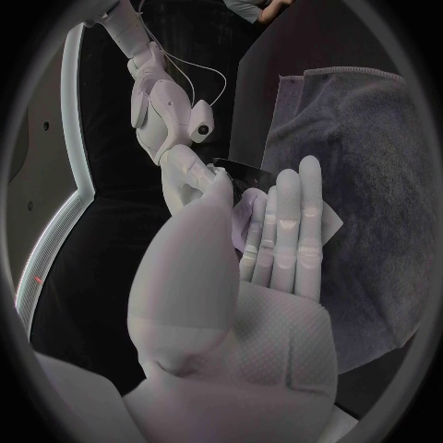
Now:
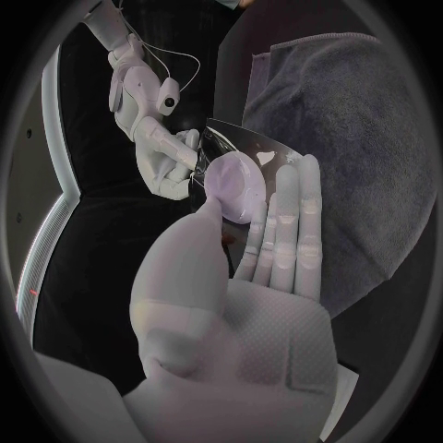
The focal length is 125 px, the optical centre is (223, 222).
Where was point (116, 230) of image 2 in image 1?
[128, 235]
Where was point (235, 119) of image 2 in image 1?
[256, 142]
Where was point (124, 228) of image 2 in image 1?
[135, 234]
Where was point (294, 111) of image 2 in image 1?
[330, 151]
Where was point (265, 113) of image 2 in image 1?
[294, 144]
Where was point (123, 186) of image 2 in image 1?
[137, 192]
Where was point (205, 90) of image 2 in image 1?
[223, 105]
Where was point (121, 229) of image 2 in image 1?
[132, 235]
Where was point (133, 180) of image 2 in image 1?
[148, 187]
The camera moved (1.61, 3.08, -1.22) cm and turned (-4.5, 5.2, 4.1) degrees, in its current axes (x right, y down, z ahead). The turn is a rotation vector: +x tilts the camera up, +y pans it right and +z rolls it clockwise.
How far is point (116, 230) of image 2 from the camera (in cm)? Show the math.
Match in image 1: (128, 235)
Lens distortion: too large to triangulate
Depth ≈ 85.3 cm
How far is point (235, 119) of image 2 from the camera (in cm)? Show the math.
Match in image 1: (256, 142)
Lens distortion: too large to triangulate
Depth ≈ 30.3 cm
